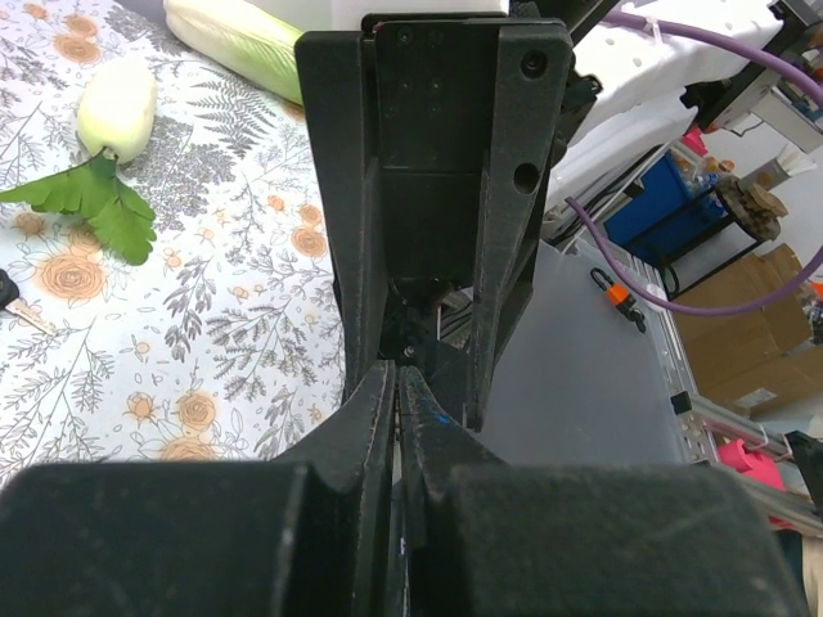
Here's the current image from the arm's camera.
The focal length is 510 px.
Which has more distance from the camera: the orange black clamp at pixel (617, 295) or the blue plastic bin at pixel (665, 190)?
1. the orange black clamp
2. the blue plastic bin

2

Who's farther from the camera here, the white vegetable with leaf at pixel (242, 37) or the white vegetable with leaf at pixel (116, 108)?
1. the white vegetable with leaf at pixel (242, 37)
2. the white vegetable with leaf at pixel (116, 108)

1

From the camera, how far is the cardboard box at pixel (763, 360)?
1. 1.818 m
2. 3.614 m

1

